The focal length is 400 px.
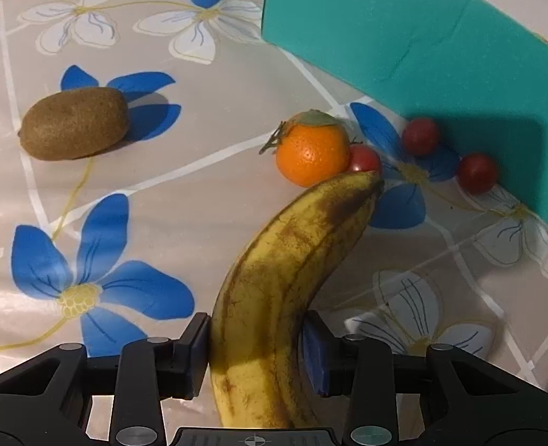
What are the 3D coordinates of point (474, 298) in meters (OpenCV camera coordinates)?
(0.119, 0.044, 0.213)

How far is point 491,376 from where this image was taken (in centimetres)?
7.8

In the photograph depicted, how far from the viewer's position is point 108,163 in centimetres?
22.0

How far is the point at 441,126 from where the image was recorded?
25.1 centimetres

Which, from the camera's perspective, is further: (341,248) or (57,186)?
(57,186)

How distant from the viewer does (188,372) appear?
0.318ft

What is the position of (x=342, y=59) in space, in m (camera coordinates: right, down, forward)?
(0.048, -0.113, 0.259)

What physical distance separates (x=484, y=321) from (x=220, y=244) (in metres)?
0.159

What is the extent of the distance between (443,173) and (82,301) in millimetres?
232

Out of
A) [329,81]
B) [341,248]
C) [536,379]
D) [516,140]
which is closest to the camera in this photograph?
[341,248]

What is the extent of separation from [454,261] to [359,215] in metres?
0.095

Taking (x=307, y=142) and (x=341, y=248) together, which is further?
(x=307, y=142)

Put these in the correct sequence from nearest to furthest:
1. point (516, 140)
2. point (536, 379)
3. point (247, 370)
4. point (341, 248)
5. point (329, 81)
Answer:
point (247, 370) < point (341, 248) < point (536, 379) < point (516, 140) < point (329, 81)

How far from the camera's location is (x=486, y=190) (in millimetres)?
237

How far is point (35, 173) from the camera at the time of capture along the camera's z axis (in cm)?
21.1

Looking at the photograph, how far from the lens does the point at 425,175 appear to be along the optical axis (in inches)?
9.70

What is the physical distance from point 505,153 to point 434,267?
9.6 cm

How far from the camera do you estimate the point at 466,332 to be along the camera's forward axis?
0.664 ft

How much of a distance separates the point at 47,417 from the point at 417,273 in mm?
198

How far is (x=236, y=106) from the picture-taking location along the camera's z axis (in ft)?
0.821

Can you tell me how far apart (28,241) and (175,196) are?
0.290ft

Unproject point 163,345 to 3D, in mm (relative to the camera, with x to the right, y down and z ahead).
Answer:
(-30, 33, 101)

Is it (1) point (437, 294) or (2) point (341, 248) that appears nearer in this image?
(2) point (341, 248)
